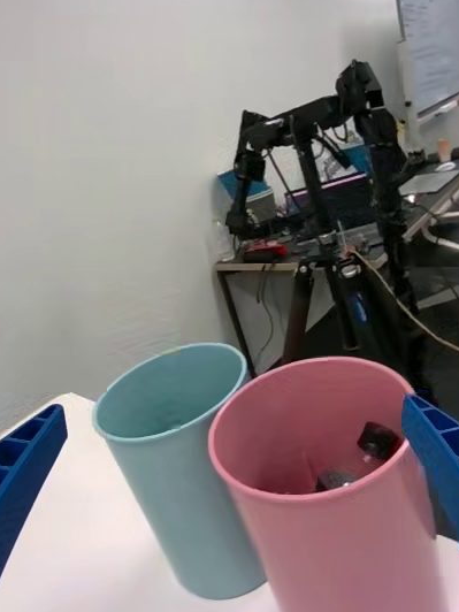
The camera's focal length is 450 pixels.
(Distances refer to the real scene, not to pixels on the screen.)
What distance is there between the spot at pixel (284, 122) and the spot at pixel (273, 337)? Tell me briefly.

Around 1.63 m.

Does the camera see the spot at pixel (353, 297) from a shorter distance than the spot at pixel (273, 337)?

Yep

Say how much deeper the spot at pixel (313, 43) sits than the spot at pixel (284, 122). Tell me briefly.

I'd say 1.69 m.

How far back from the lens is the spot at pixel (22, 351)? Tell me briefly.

It's 1.48 m away.

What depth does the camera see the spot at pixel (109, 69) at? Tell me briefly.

Maybe 1.64 m.

